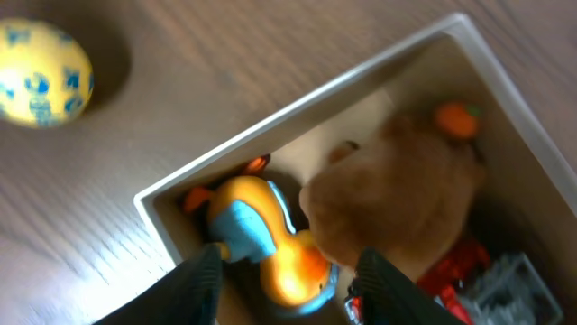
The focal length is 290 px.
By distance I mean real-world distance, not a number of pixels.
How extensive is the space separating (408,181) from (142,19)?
0.239 metres

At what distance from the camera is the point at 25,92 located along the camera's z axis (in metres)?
0.171

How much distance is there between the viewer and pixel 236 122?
0.774 ft

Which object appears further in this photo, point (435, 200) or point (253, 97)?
point (253, 97)

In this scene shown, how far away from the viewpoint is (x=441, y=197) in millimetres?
155

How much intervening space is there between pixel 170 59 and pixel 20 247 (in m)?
0.180

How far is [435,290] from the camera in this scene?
161 mm

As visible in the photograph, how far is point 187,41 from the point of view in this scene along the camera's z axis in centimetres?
24.1

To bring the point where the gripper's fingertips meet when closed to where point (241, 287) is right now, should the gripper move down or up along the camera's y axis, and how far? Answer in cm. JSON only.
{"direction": "down", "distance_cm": 5.8}

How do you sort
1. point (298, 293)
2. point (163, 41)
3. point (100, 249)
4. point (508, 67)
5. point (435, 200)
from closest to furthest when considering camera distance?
1. point (435, 200)
2. point (298, 293)
3. point (100, 249)
4. point (163, 41)
5. point (508, 67)

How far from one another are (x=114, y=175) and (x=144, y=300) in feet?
0.628

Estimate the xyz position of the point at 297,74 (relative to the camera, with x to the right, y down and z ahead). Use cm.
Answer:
(0.9, -7.2, 24.4)

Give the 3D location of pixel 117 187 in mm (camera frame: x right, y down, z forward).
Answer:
(-129, 20, 223)

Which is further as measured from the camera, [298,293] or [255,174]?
[255,174]

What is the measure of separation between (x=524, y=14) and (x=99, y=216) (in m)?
0.404

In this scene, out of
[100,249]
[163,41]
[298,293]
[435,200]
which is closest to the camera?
[435,200]

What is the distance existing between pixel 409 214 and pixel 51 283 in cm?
25.1

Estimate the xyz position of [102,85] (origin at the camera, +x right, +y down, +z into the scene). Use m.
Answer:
(-0.146, -0.060, 0.231)

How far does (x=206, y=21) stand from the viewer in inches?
9.60

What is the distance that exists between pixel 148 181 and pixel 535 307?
0.259 meters

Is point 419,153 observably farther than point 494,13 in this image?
No

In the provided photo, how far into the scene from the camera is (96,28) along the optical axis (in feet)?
0.775

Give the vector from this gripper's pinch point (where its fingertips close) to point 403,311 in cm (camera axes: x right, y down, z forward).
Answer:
(2.7, -0.1, -2.9)

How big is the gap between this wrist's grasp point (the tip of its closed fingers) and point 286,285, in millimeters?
93

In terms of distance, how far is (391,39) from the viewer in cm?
25.5

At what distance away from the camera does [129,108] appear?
0.757 feet

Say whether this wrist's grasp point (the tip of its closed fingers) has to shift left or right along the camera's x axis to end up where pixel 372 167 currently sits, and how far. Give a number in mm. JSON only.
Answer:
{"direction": "right", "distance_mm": 46}
